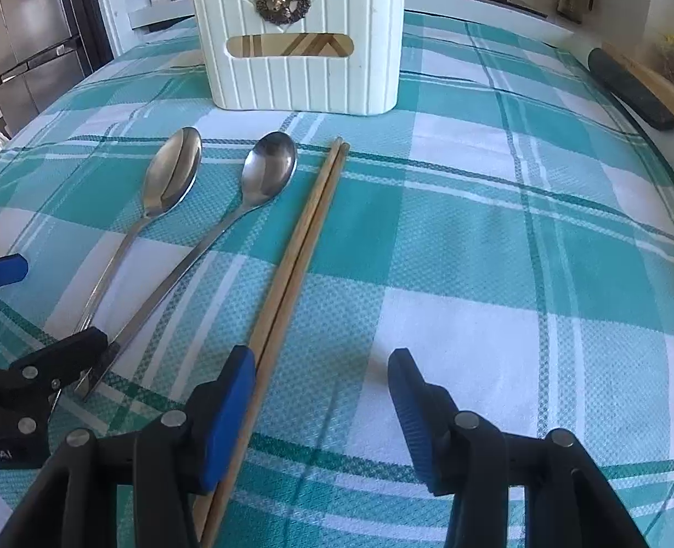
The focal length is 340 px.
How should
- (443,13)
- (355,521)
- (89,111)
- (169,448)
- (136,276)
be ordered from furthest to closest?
(443,13)
(89,111)
(136,276)
(355,521)
(169,448)

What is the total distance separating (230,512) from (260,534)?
0.044ft

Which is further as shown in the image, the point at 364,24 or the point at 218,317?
the point at 364,24

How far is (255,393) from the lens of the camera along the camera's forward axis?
0.119 meters

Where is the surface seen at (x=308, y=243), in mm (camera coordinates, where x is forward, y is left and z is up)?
(159, 13, 14)

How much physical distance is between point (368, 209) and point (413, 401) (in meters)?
0.114

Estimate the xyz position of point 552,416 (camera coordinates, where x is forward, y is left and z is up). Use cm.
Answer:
(11.3, -9.2, -6.1)

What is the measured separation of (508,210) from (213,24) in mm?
240

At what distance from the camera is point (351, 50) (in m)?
0.194

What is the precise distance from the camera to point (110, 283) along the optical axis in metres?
0.150

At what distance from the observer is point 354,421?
4.58 inches

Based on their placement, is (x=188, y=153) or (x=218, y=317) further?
(x=188, y=153)

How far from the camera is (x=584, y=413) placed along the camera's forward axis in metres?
0.111

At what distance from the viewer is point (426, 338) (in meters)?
0.136

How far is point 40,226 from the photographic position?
17.7 centimetres

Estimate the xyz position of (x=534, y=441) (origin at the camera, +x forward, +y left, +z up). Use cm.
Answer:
(7.1, -5.3, -4.5)

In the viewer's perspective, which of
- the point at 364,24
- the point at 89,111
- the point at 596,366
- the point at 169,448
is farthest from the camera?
the point at 89,111

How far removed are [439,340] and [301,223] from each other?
87 millimetres

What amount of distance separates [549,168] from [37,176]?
1.464 feet

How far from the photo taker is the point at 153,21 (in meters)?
0.566

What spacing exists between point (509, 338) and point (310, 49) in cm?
21.8

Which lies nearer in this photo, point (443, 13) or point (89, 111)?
point (89, 111)

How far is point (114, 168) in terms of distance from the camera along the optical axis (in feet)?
0.690
